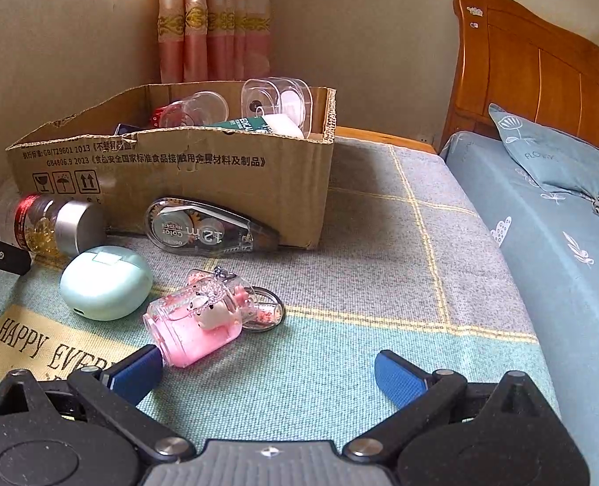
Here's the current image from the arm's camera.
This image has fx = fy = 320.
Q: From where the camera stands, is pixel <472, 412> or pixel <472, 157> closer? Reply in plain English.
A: Pixel <472, 412>, I think.
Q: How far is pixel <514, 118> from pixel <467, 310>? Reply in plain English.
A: Somewhere around 112.7 cm.
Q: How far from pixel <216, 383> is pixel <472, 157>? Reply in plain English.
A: The distance is about 102.8 cm.
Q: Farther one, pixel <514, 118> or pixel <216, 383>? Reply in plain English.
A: That's pixel <514, 118>.
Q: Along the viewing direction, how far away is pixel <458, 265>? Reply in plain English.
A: 22.3 cm.
